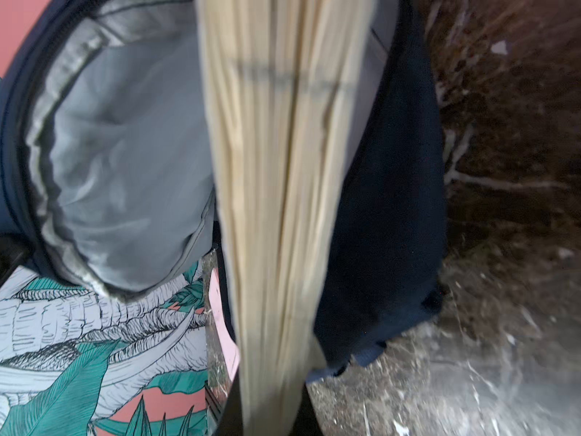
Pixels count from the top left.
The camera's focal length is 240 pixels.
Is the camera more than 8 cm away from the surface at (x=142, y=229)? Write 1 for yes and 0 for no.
1
